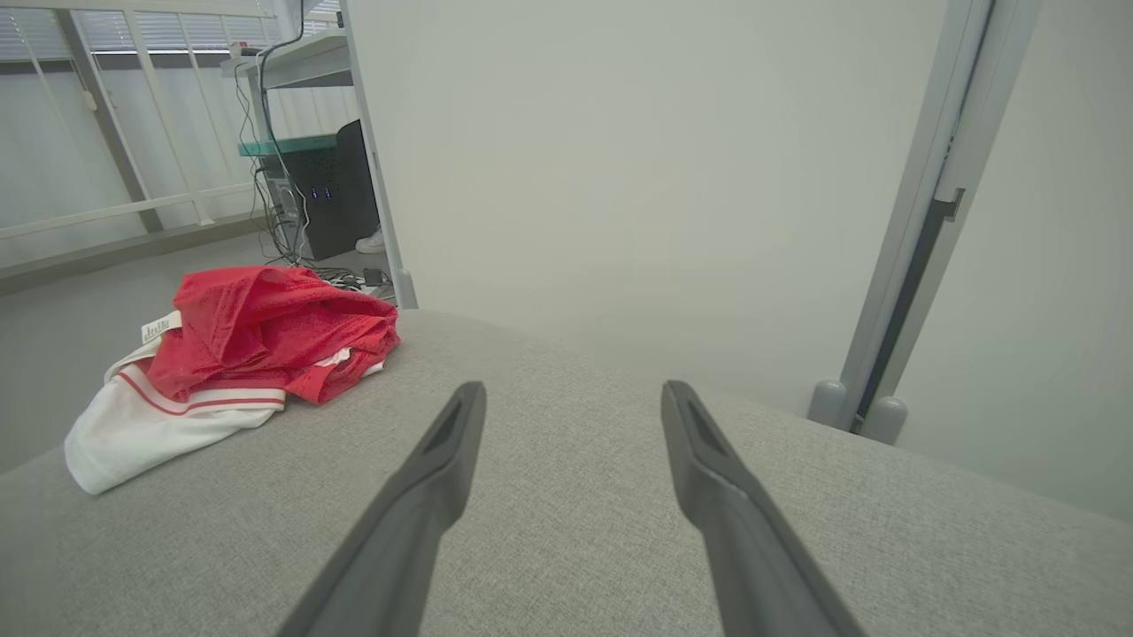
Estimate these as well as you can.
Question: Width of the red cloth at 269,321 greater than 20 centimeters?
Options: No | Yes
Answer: No

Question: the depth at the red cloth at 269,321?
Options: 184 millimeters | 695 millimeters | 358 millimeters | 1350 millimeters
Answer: 358 millimeters

